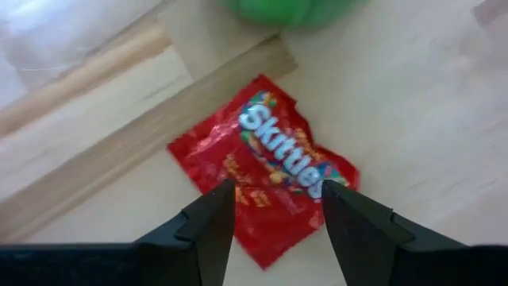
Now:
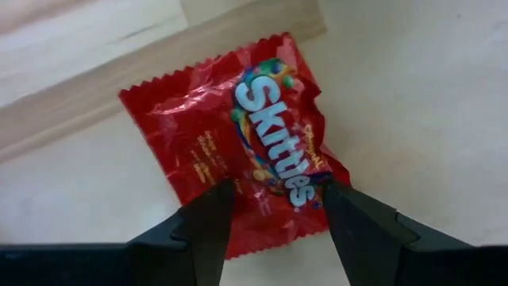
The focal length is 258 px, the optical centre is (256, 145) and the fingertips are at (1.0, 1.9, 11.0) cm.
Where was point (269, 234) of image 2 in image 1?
[295, 232]
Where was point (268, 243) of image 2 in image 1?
[296, 240]
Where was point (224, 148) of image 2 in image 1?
[243, 164]
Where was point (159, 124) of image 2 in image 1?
[195, 161]
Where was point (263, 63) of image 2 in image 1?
[254, 96]
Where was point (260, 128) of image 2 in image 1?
[264, 139]
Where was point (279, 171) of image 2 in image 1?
[289, 168]
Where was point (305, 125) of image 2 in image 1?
[295, 129]
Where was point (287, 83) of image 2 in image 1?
[272, 103]
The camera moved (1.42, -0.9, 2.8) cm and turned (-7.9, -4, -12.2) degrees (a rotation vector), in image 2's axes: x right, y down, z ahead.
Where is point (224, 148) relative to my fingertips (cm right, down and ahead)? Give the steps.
Same point in image 1: (243, 164)
Lens distortion: small
Corrected for the turn = (243, 164) rotated by (7.9, 4, 12.2) degrees = (261, 127)
Parallax in x = 261 - 224 = 37 px
Pixels from centre = 261 - 256 = 5 px
Depth = (focal length * move right - pixels from centre * move ahead) / parallax = (258 * 1.42 - 5 * 2.8) / 37 = (366.36 - 14) / 37 = 352.36 / 37 = 9.5 cm
Right of the camera = (x - centre x) * depth / focal length = (224 - 256) * 9.5 / 258 = -1.2 cm
Down from the camera = (y - centre y) * depth / focal length = (148 - 145) * 9.5 / 258 = 0.1 cm
Offset = (right, down, depth) - fingertips = (-1.2, 0.1, 9.5) - (1.0, 1.9, 11.0) = (-2.2, -1.8, -1.5) cm
Would closing now pinch that exact spot? no
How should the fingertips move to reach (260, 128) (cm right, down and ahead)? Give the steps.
Same point in image 1: (264, 139)
Lens distortion: small
Corrected for the turn = (264, 139) rotated by (7.9, 4, 12.2) degrees = (287, 107)
Parallax in x = 287 - 260 = 27 px
Pixels from centre = 287 - 256 = 31 px
Depth = (focal length * move right - pixels from centre * move ahead) / parallax = (258 * 1.42 - 31 * 2.8) / 27 = (366.36 - 86.8) / 27 = 279.56 / 27 = 10.4 cm
Right of the camera = (x - centre x) * depth / focal length = (260 - 256) * 10.4 / 258 = 0.2 cm
Down from the camera = (y - centre y) * depth / focal length = (128 - 145) * 10.4 / 258 = -0.7 cm
Offset = (right, down, depth) - fingertips = (0.2, -0.7, 10.4) - (1.0, 1.9, 11.0) = (-0.8, -2.6, -0.6) cm
Would closing now pinch that exact spot? no
